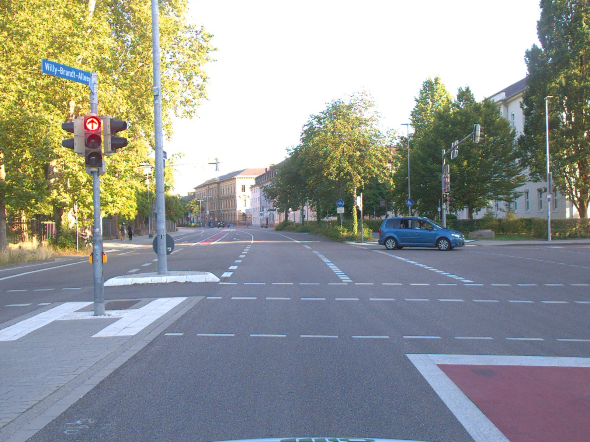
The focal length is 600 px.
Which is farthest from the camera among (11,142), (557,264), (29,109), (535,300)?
(29,109)

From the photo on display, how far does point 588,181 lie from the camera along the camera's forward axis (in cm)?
4019

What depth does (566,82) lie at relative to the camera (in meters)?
39.4

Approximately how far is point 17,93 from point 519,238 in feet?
98.7

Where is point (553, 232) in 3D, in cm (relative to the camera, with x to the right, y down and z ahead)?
(1663, 70, 3826)

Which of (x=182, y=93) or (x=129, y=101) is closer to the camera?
(x=182, y=93)

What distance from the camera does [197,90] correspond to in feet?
137

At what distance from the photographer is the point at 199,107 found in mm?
42123

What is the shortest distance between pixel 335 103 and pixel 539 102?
17.0 metres

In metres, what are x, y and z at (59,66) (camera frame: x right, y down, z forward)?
(-3.67, -2.29, 9.27)

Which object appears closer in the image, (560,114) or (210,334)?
(210,334)

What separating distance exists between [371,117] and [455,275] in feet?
88.3

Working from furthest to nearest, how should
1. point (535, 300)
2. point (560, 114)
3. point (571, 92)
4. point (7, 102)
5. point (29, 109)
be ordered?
point (560, 114)
point (571, 92)
point (29, 109)
point (7, 102)
point (535, 300)

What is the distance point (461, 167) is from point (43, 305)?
36.7m

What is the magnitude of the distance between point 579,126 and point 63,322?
37916 millimetres

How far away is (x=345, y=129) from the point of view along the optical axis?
41597 millimetres

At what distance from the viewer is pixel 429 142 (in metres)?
47.1

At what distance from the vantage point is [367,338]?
7.88m

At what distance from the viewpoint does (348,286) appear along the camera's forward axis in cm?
1435

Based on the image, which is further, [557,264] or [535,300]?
[557,264]

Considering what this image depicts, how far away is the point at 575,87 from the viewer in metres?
39.0

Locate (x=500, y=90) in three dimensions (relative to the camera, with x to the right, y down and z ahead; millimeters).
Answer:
(22353, -13516, 64631)

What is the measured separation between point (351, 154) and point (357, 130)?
11.8 feet
